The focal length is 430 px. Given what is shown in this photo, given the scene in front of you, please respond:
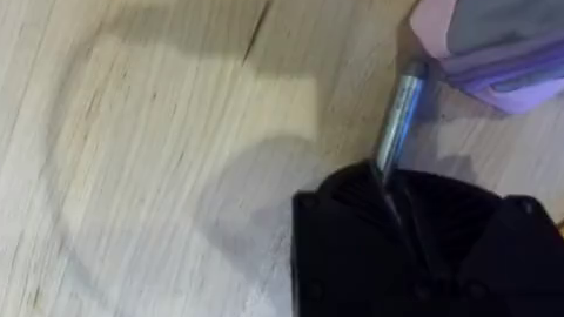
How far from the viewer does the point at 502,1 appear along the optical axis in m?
0.148

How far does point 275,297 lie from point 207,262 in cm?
3.9

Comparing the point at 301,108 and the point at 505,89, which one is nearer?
the point at 505,89

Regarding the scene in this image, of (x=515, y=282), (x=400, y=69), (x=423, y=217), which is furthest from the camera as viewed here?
(x=400, y=69)

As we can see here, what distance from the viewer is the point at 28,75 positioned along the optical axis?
20.6 cm

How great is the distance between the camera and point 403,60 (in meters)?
0.201

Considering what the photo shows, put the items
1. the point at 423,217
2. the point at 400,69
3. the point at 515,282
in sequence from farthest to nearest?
1. the point at 400,69
2. the point at 423,217
3. the point at 515,282

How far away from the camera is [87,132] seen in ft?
0.686

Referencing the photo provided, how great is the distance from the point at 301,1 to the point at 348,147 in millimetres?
72

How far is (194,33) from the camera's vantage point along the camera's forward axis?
0.201 m

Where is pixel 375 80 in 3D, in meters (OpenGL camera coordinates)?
(0.044, 0.037, -0.202)

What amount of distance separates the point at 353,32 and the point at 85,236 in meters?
0.166

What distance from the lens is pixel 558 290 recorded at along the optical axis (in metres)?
0.125

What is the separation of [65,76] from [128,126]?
0.124 feet

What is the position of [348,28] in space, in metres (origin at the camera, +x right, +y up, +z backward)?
(0.031, 0.061, -0.199)

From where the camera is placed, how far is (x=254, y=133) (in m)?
0.207

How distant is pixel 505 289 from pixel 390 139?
9.4 cm

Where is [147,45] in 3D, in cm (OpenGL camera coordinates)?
(-6.4, 5.4, -20.3)

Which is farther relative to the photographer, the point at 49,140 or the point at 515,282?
the point at 49,140

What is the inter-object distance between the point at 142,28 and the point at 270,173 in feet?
0.300

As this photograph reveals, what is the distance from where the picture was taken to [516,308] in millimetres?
115

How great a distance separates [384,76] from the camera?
0.663 ft
